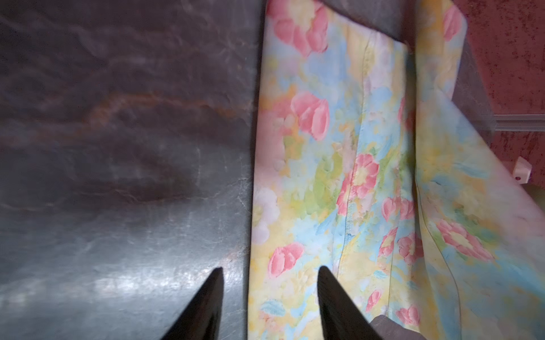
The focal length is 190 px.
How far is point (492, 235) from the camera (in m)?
0.18
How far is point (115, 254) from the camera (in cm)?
10.4
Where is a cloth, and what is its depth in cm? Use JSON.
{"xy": [392, 204], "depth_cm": 22.4}
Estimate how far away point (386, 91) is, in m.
0.18
